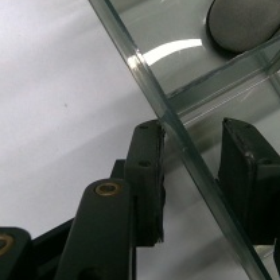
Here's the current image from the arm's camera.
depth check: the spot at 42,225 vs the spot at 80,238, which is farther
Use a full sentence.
Comparing how far the spot at 42,225 and the spot at 80,238 are from the camera, the farther is the spot at 42,225.
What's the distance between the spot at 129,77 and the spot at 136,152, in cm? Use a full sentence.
The distance of the spot at 129,77 from the spot at 136,152 is about 4.6 cm.
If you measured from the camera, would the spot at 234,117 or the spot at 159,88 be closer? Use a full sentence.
Comparing how far the spot at 234,117 and the spot at 159,88 are from the camera, the nearer is the spot at 159,88.
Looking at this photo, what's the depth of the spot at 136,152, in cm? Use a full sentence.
The picture puts the spot at 136,152 at a depth of 8.0 cm.
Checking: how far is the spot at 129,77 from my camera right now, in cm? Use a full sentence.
Looking through the camera, the spot at 129,77 is about 11.7 cm away.
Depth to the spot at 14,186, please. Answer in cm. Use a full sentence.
The spot at 14,186 has a depth from the camera of 11.4 cm.
